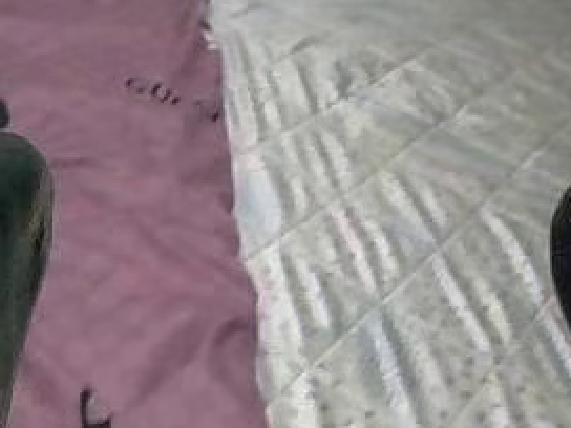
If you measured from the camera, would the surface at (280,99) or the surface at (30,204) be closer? the surface at (30,204)
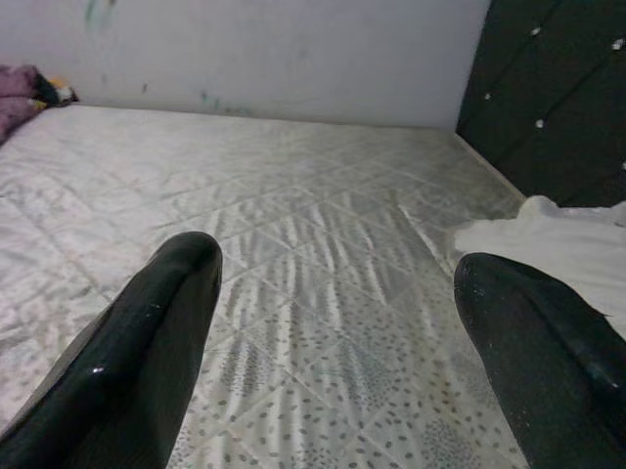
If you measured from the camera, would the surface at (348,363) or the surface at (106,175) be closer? the surface at (348,363)
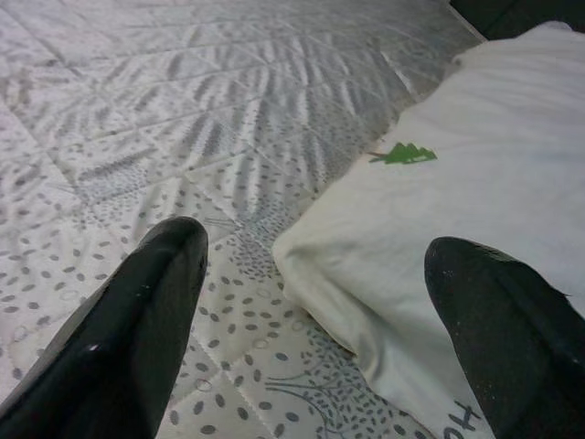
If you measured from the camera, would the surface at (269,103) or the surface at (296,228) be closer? the surface at (296,228)
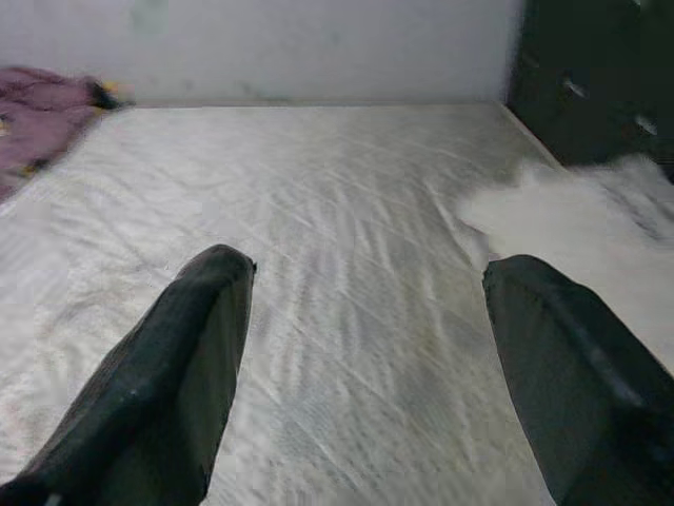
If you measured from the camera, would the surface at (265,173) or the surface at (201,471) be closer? the surface at (201,471)
